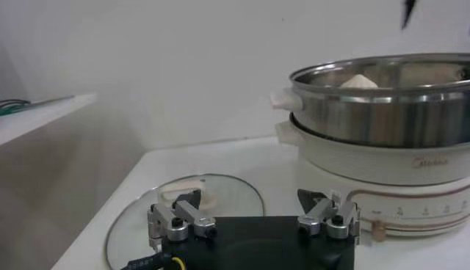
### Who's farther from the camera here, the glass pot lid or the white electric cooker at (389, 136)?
the glass pot lid

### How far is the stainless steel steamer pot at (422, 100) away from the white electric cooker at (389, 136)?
0.050 m

